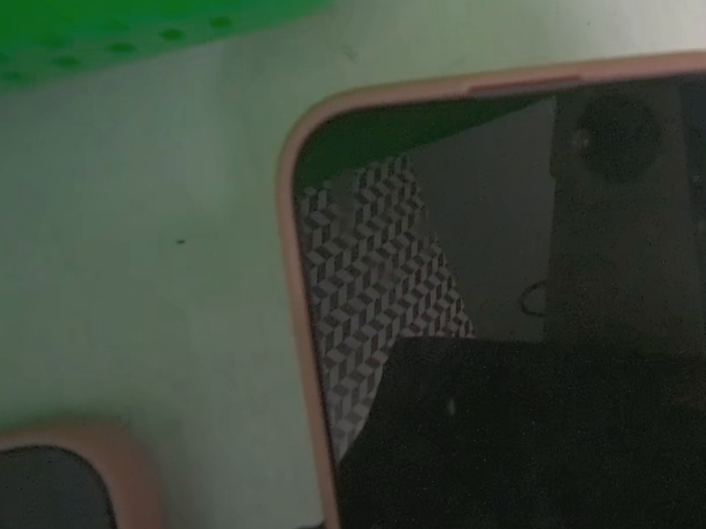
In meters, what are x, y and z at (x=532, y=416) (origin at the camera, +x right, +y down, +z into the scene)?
(0.026, 0.020, 0.083)

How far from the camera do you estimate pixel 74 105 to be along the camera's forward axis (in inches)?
4.80

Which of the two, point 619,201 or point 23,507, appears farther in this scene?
point 23,507

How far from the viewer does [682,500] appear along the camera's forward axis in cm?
7.6

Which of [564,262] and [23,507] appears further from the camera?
[23,507]

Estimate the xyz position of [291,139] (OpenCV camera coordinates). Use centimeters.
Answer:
(-0.8, -1.7, 9.0)

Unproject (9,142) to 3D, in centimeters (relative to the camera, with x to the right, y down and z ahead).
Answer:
(-5.9, -2.2, 12.3)

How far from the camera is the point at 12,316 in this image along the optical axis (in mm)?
125

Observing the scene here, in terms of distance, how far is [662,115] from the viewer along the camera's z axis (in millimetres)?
72

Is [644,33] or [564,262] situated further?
[644,33]

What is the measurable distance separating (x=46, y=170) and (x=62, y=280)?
19 mm

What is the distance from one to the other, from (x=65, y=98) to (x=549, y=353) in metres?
0.098

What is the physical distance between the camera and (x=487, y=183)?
0.268 feet

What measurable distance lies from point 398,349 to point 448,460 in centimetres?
1.6

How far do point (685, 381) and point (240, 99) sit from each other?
93mm

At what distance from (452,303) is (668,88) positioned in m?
0.042

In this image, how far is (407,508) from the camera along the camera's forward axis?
0.293 feet

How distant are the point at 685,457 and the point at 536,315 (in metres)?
0.027

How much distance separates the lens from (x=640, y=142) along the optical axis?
0.074 metres

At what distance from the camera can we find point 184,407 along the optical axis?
12.5 cm

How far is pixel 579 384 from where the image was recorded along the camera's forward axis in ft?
0.263
